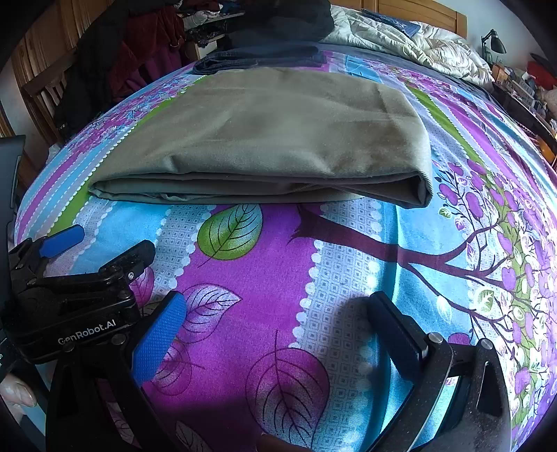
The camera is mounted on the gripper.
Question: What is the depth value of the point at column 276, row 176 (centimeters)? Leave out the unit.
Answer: 11.7

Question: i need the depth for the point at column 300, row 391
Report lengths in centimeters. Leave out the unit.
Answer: 8.2

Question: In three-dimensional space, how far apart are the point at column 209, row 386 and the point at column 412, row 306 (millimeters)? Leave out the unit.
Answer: 121

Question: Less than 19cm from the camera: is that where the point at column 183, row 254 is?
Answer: yes

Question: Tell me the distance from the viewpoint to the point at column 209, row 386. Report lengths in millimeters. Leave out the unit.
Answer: 84

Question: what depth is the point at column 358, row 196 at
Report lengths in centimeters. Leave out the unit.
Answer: 14.6

